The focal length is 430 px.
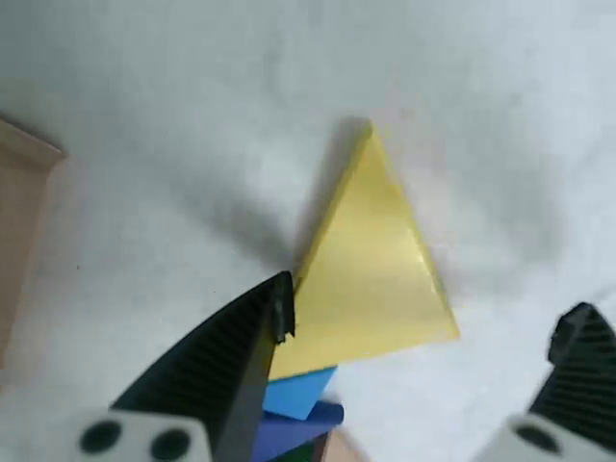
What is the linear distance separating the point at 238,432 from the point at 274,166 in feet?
0.195

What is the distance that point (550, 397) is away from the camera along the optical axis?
8.4 centimetres

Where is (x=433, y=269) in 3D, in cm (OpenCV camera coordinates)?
(3.1, 1.0, 11.7)

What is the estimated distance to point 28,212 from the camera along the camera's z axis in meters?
0.116

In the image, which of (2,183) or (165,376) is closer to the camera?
(165,376)

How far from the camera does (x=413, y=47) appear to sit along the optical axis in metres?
0.088

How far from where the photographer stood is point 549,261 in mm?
113

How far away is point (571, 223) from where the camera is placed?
0.350ft

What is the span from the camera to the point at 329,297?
0.119m

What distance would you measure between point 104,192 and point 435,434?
13.7 cm

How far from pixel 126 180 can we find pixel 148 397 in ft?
0.186

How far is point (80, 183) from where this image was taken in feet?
0.373

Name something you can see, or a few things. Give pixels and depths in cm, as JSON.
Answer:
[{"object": "yellow triangle", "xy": [371, 261], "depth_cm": 11.3}, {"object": "table", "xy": [145, 95], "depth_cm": 10.0}, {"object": "wooden tray", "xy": [17, 222], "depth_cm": 11.8}]

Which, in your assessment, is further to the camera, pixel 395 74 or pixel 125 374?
pixel 125 374

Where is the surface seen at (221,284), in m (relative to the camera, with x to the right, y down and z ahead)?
(-0.029, 0.016, 0.128)

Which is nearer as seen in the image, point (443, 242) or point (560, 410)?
point (560, 410)

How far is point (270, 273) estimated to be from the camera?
0.408 feet

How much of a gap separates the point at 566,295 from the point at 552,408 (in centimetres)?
4.7
